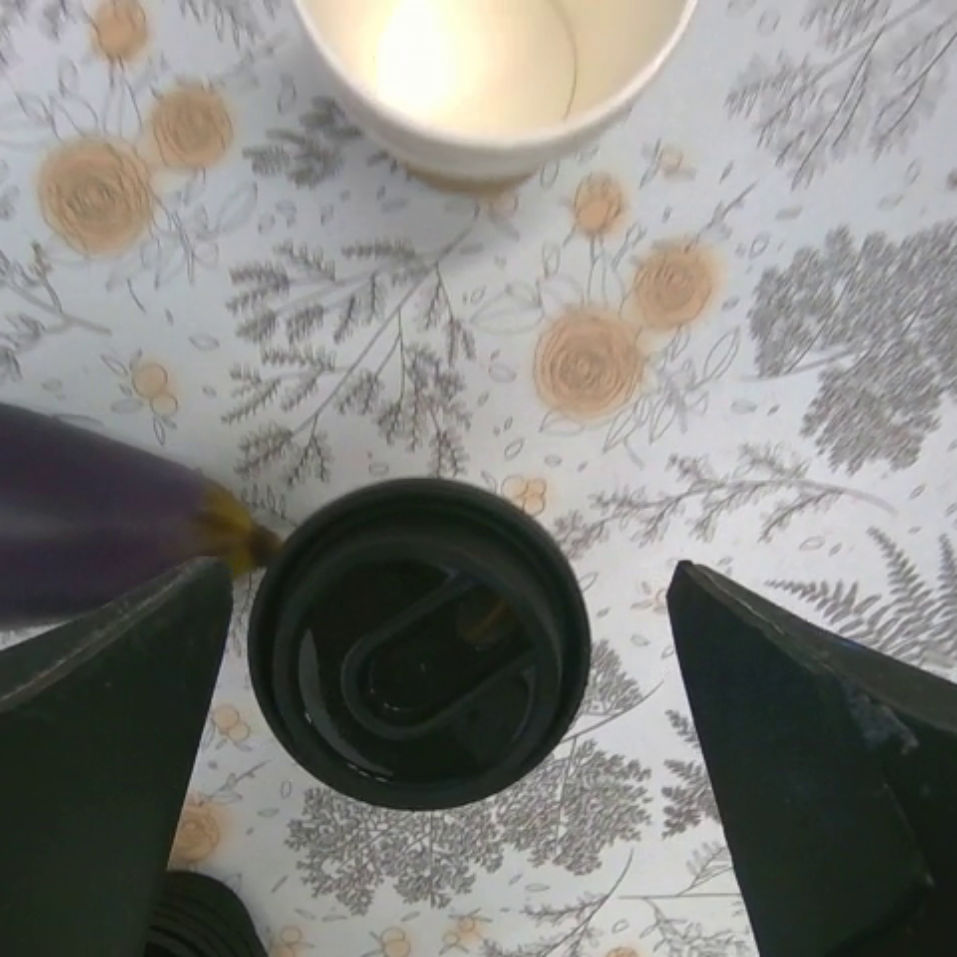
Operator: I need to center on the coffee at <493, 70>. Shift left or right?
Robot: Right for the coffee at <493, 70>.
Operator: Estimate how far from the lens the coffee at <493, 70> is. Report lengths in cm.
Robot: I'd estimate 26.0 cm.
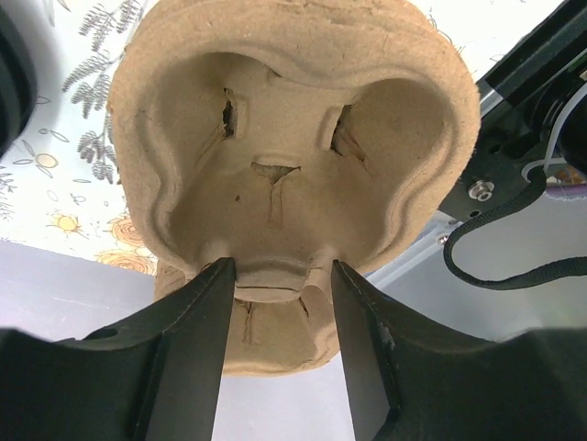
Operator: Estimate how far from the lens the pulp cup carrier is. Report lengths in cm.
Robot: I'd estimate 16.1 cm.
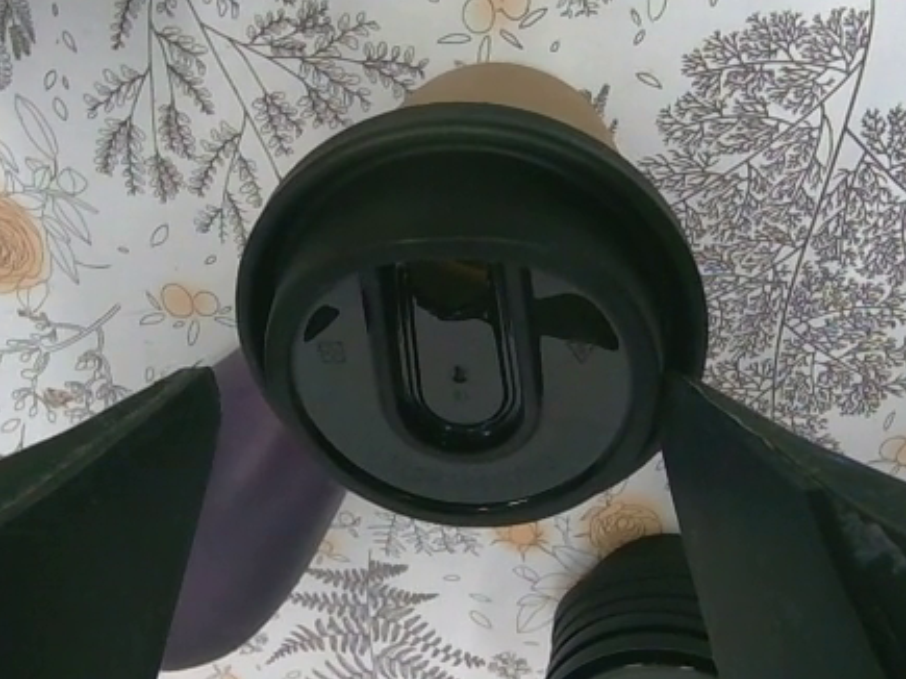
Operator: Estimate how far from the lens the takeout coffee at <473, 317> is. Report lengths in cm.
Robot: I'd estimate 14.4 cm.
